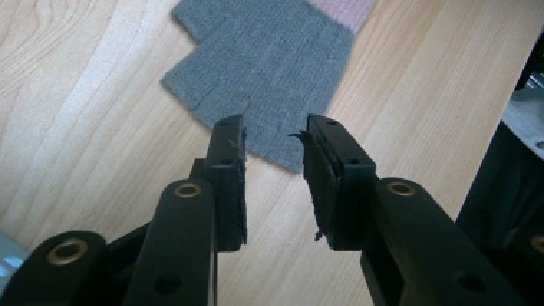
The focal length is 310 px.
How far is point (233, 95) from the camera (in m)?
0.181
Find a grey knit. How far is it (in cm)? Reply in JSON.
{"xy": [261, 72], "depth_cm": 18.6}
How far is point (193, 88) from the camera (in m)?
0.178
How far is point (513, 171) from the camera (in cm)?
23.6
